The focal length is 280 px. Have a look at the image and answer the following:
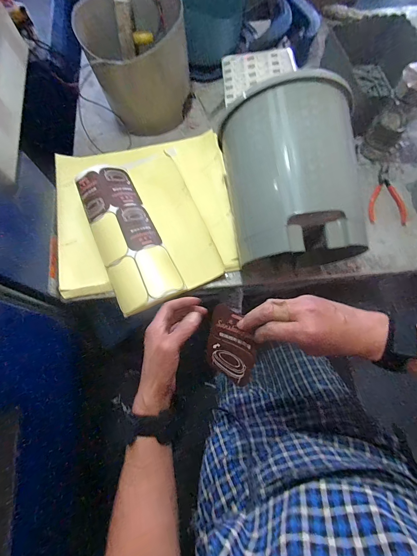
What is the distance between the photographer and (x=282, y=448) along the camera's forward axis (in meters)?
0.417

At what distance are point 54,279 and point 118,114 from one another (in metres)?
0.418

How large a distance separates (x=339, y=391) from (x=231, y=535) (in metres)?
0.355

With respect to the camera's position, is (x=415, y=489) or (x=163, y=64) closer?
(x=415, y=489)

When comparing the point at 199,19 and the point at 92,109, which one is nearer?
the point at 199,19

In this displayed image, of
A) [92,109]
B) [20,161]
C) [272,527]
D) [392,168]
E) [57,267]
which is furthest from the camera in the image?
[92,109]

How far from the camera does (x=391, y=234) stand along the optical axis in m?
0.620

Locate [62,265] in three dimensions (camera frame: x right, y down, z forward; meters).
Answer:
(-0.310, -0.026, 0.599)

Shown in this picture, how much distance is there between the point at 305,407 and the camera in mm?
508

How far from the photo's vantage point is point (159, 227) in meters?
0.619

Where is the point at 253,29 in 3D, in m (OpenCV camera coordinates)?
(0.129, -0.726, 0.831)

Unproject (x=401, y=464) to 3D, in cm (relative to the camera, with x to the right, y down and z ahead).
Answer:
(28.4, 27.4, 42.0)

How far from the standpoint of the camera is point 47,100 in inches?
27.77

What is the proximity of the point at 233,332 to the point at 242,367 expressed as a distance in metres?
0.048

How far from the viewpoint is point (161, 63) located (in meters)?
0.625

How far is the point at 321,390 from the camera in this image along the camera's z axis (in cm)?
52.7

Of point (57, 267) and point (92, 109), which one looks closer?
point (57, 267)

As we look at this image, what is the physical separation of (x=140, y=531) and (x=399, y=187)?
77.4cm

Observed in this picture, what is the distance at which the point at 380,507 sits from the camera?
0.774ft

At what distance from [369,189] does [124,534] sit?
2.440 feet

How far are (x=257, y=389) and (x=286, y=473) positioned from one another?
0.196 m

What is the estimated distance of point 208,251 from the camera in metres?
0.590

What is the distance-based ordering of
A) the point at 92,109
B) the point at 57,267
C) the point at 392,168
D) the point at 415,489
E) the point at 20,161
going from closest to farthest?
the point at 415,489, the point at 20,161, the point at 57,267, the point at 392,168, the point at 92,109
